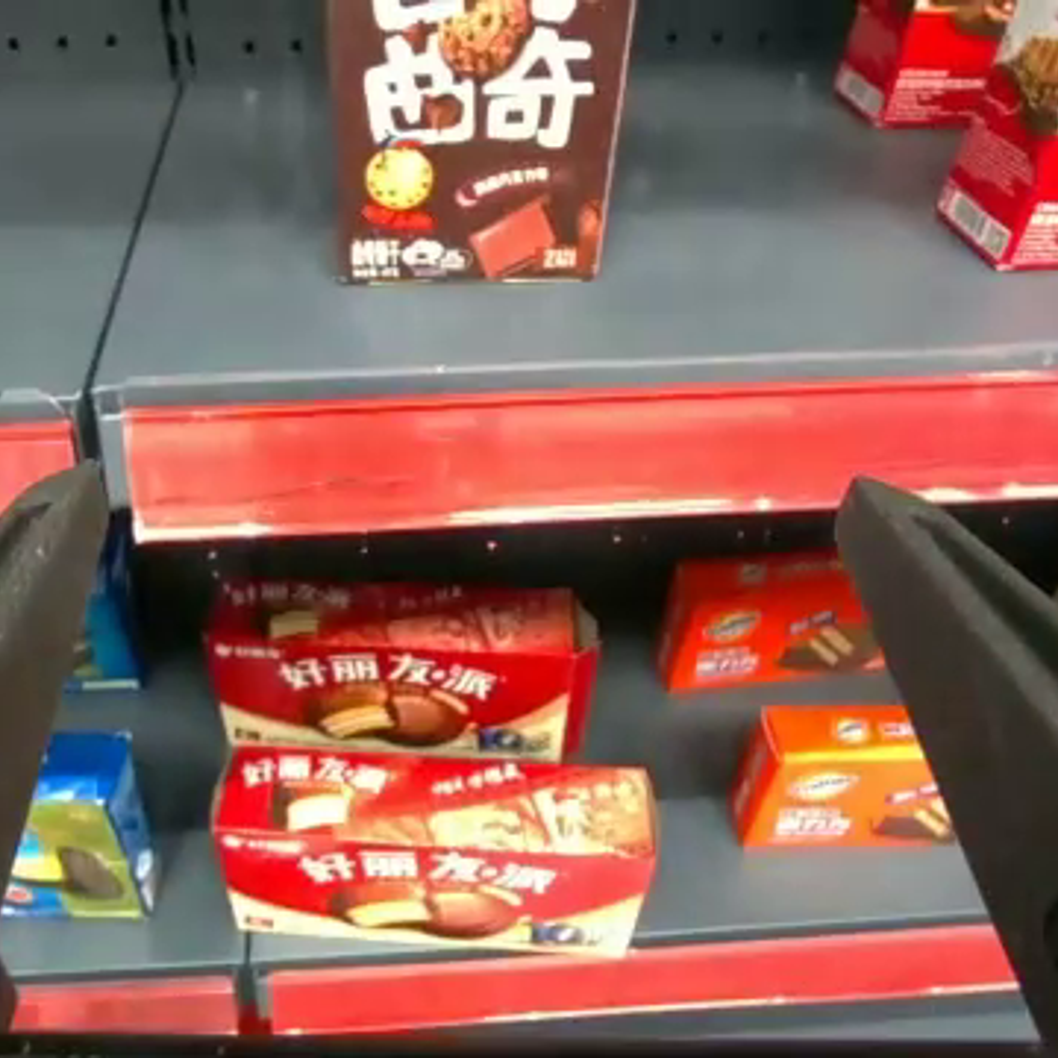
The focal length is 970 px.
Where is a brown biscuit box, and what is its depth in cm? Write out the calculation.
Location: (477, 83)
Edge pixels: (336, 141), (615, 141)
Apparent size = 615 − 336 = 279 px
Real size ≈ 9.0 cm
Depth = focal length × real size ÷ apparent size = 970 × 9.0 ÷ 279 = 31.3 cm
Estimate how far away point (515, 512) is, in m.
0.306
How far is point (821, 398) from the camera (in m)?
0.299
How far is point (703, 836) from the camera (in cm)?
64.0
